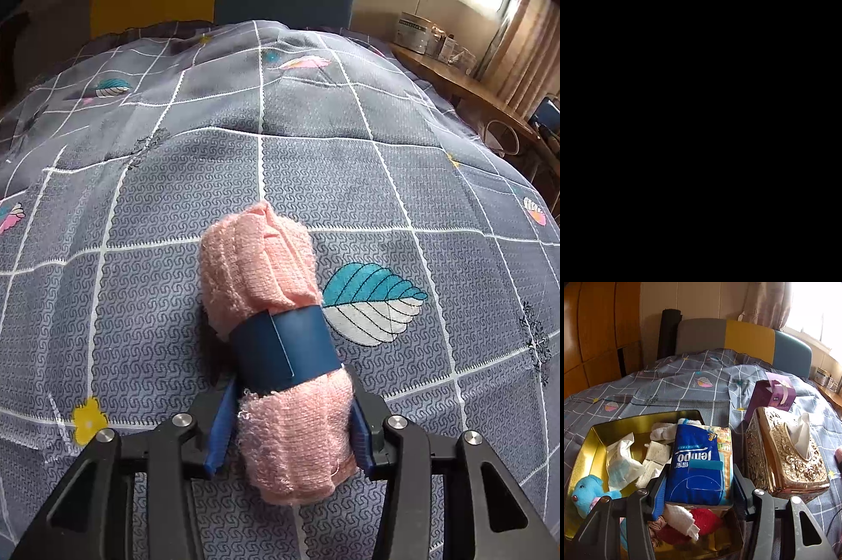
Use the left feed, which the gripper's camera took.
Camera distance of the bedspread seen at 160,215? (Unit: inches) 6.3
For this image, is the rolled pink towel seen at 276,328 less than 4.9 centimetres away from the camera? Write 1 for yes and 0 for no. 0
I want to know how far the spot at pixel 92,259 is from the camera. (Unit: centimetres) 14.2
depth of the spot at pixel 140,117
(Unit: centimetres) 22.0
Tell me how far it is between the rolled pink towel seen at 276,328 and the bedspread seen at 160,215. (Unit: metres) 0.118
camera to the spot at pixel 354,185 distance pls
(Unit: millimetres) 190
